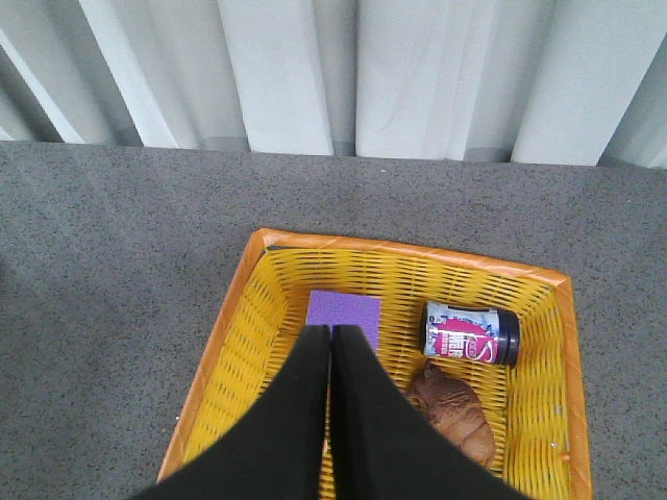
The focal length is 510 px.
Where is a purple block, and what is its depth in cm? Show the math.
Location: (331, 307)
Opposite edges: (307, 313), (378, 324)
Span in the image = √((378 - 307)² + (324 - 313)²) = 72 px
Real span ≈ 5.9 cm
Distance from the camera = focal length · real span / span in the image = 510 · 5.9 / 72 = 41.8 cm
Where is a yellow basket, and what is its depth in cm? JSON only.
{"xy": [532, 401], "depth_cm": 41.6}
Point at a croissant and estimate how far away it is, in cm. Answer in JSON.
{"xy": [450, 405], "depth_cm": 41.1}
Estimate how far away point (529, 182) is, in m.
0.58
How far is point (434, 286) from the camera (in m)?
0.47
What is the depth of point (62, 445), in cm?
44.2
